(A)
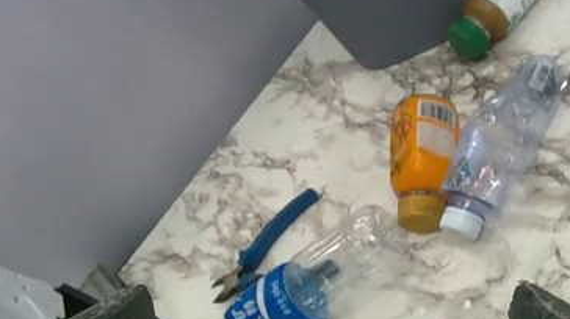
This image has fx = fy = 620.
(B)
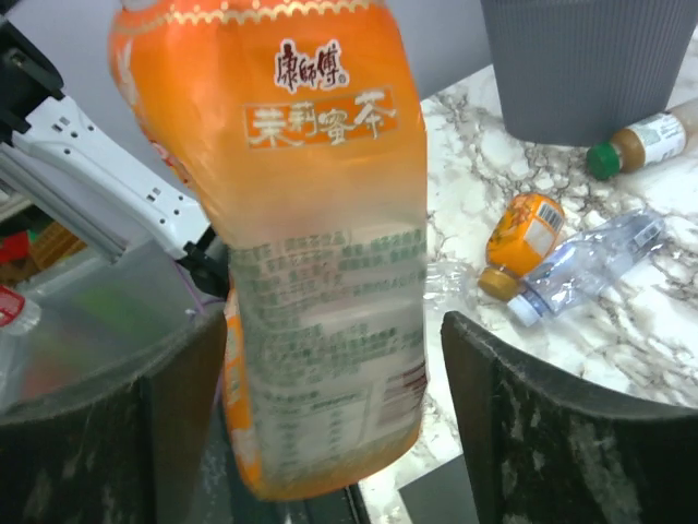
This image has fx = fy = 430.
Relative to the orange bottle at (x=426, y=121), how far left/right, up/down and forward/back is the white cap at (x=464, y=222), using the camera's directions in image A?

right: 0.024 m, then down: 0.087 m, then back: 0.045 m

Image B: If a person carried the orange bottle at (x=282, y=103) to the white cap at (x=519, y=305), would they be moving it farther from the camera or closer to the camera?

farther

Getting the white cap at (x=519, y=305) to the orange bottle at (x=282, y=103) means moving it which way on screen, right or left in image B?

left

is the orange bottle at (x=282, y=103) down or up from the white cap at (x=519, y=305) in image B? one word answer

up

